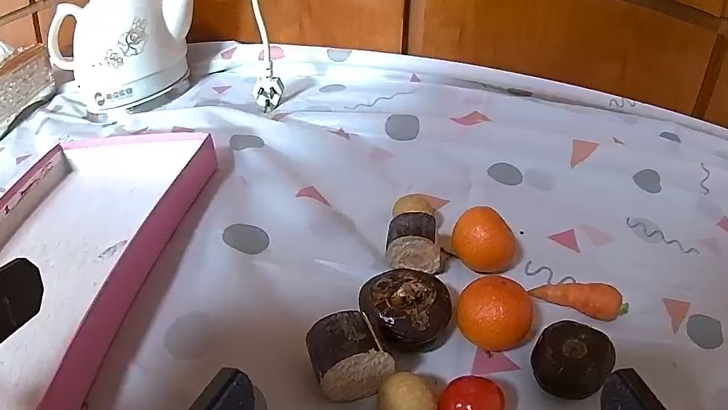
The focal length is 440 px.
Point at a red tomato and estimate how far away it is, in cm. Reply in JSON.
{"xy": [472, 404], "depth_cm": 16.8}
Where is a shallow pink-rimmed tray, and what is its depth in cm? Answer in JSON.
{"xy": [96, 210], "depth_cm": 26.5}
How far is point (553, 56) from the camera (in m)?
0.467
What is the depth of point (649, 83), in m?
0.458
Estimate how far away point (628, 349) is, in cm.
22.2
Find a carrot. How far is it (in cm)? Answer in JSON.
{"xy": [594, 299], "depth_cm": 23.4}
